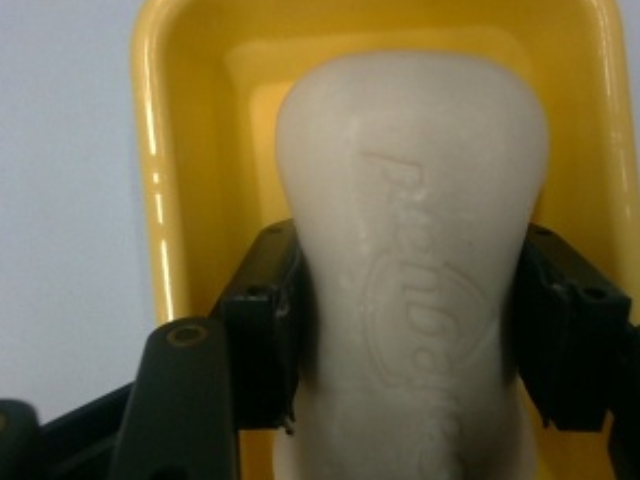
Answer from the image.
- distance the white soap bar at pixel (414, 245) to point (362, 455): 3 cm
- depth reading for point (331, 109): 7 cm
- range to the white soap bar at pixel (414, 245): 7 cm
